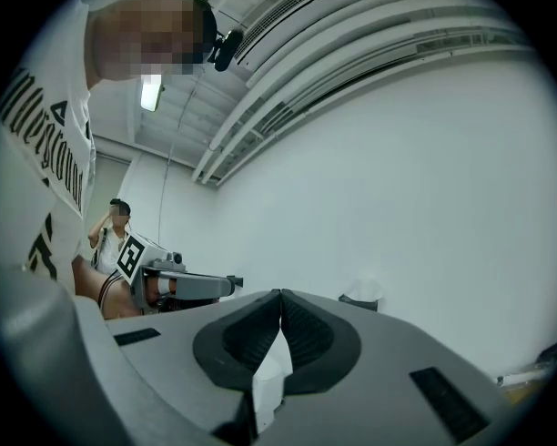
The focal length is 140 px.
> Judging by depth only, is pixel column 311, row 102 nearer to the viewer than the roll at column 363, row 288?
No
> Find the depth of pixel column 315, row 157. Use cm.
About 95.4 centimeters from the camera.
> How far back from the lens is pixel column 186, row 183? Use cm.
It's about 203.1 centimeters away.
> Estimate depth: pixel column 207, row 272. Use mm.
Depth: 1931 millimeters.
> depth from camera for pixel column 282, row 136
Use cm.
Around 130.5 centimeters.
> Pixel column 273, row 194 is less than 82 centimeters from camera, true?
No
